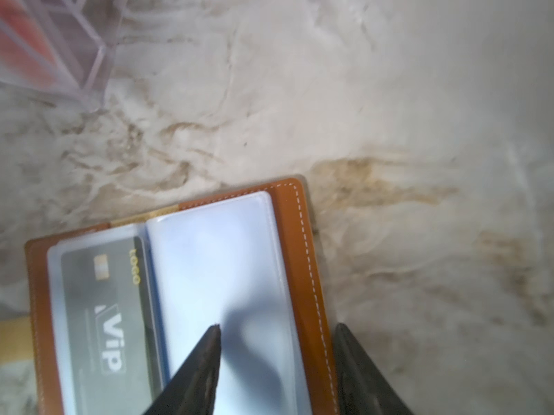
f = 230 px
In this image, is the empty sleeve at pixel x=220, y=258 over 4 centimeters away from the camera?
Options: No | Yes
Yes
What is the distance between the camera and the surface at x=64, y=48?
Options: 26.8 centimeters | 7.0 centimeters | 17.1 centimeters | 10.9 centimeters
10.9 centimeters
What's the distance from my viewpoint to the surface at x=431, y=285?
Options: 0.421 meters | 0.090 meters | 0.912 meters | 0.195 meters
0.090 meters
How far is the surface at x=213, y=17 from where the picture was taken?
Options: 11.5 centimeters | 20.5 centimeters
11.5 centimeters
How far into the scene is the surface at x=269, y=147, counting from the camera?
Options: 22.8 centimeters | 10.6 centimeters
10.6 centimeters
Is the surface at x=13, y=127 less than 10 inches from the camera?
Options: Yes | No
Yes
